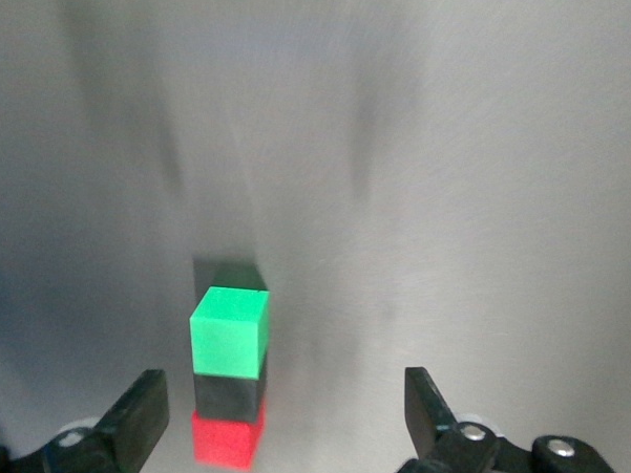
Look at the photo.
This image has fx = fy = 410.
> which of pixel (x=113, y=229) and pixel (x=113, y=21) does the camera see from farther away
pixel (x=113, y=229)
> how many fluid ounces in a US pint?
16 fluid ounces
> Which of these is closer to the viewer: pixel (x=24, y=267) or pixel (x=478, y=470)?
pixel (x=478, y=470)
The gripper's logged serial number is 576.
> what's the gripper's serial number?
576
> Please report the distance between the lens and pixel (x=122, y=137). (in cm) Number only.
20.1
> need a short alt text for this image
Colored blocks stacked on a grey surface, seen between a robot gripper's fingers.
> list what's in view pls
green, black and red blocks, two black gripper fingers
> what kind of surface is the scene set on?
It's a plain, smooth grey surface with soft shadows and reflections.
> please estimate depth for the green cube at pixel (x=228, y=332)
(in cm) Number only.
19.1
